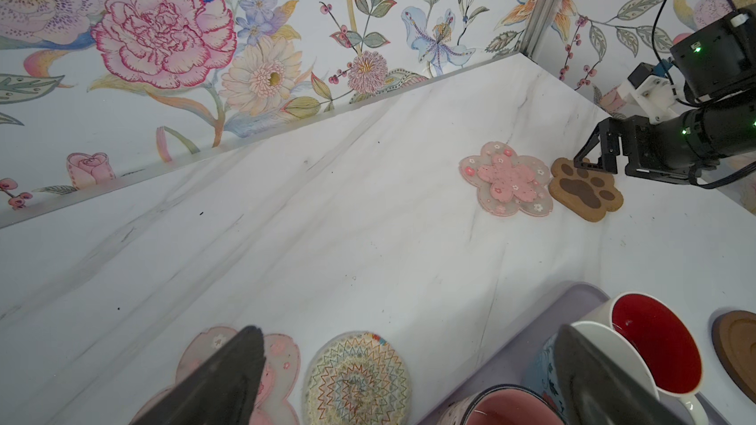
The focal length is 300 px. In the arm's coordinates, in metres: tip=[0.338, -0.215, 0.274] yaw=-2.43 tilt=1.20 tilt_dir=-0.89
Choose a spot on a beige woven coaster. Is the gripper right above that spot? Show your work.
Beige woven coaster: pixel (355, 390)
Where the gripper would land: (386, 424)
Gap right in the picture ≈ -0.032 m
Gap up in the picture ≈ 0.026 m
Picture right, in the arm's axes = (cos(yaw), sin(yaw)) = (cos(-2.43), sin(-2.43)) = (-0.757, -0.653)
Picture up, in the arm's axes = (-sin(yaw), cos(yaw)) = (0.653, -0.757)
Move = gap right · picture right + gap up · picture up = -0.032 · (-0.757, -0.653) + 0.026 · (0.653, -0.757) = (0.041, 0.001) m
Goal = tip + move = (0.338, -0.215) + (0.041, 0.001) = (0.379, -0.214) m
Length of the move = √(0.041² + 0.001²) = 0.041 m
Lined up (within 0.02 m)? 0.041 ≥ 0.02, so no
